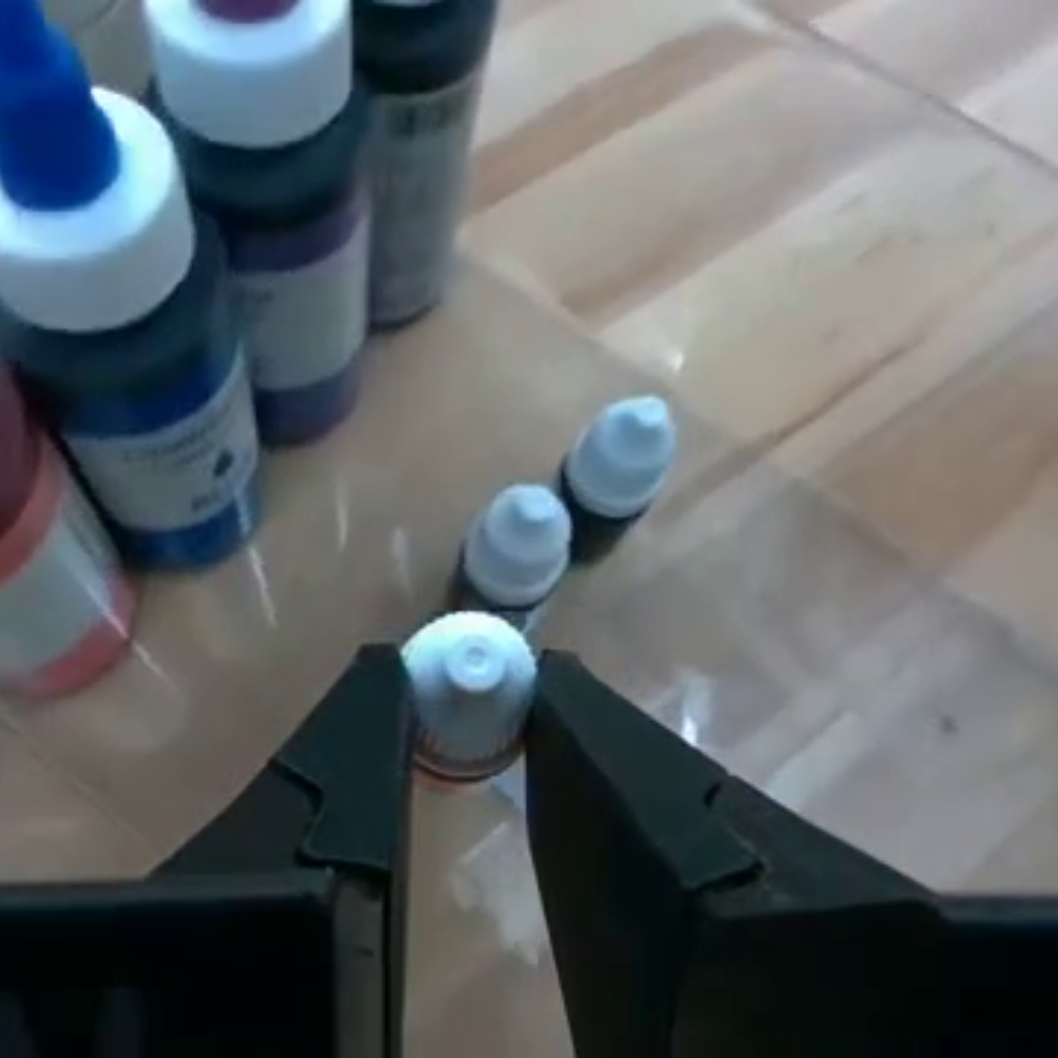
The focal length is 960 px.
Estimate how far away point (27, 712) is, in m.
0.18
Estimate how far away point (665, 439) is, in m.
0.17
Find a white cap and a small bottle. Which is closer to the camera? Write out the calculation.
White cap: pixel (86, 263), depth ≈ 11.3 cm
Small bottle: pixel (615, 468), depth ≈ 16.6 cm
Depths: 11.3 < 16.6
Answer: white cap
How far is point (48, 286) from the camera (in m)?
0.11
